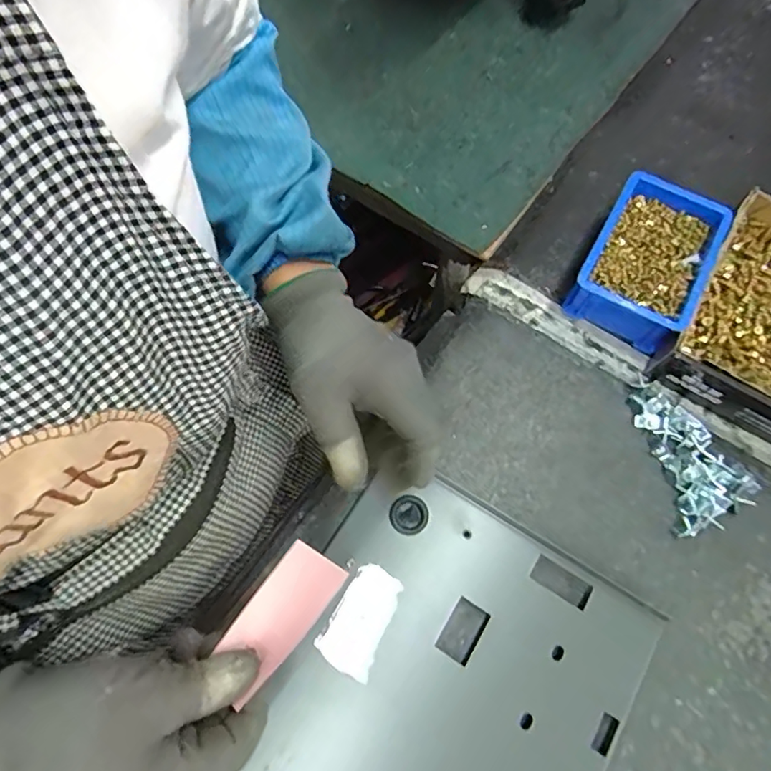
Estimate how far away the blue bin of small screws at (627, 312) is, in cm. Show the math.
Edges: (689, 191), (616, 337)
Physical size ≈ 14.8 cm
Apparent size = √((689 - 616)² + (337 - 191)²) = 163 px
Focal length ≈ 530 px
Depth = focal length · physical size / apparent size = 530 · 14.8 / 163 = 48.1 cm
